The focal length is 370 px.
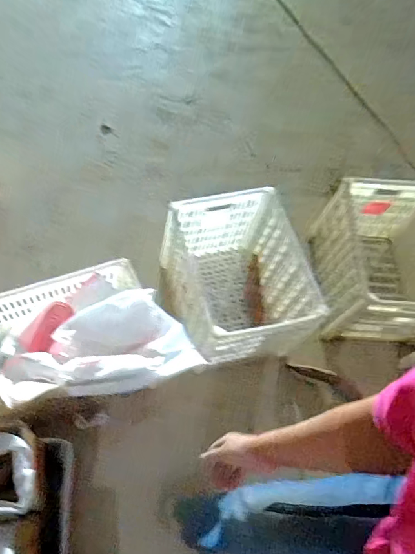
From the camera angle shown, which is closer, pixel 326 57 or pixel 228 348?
pixel 228 348

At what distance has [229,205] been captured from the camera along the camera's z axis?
1330mm

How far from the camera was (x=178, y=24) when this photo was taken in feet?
7.31

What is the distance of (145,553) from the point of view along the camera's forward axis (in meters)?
0.94

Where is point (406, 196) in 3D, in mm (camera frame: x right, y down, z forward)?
(651, -219, 1560)

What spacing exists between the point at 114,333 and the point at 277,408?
0.70 m

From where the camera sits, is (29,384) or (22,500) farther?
(29,384)

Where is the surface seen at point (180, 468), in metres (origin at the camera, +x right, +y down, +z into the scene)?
(-0.088, 0.665, 1.150)

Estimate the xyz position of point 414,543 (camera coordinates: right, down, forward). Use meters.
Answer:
(0.148, 0.194, 0.257)

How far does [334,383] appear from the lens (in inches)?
51.76

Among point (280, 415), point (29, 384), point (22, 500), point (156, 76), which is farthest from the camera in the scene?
point (156, 76)

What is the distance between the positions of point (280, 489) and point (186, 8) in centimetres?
235.1

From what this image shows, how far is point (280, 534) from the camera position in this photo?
552 mm

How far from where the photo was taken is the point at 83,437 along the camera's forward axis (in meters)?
1.03

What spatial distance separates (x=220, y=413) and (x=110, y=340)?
55.3cm

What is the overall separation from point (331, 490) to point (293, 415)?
2.617 feet

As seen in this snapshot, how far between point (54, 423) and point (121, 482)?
11.92 inches

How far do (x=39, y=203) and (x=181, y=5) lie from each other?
1421mm

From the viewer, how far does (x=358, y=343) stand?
1473 millimetres

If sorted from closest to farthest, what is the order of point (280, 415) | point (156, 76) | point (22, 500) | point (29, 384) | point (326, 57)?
1. point (22, 500)
2. point (29, 384)
3. point (280, 415)
4. point (156, 76)
5. point (326, 57)

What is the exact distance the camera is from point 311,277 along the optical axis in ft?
4.00

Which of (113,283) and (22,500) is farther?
(113,283)

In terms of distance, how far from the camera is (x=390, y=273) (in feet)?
5.33
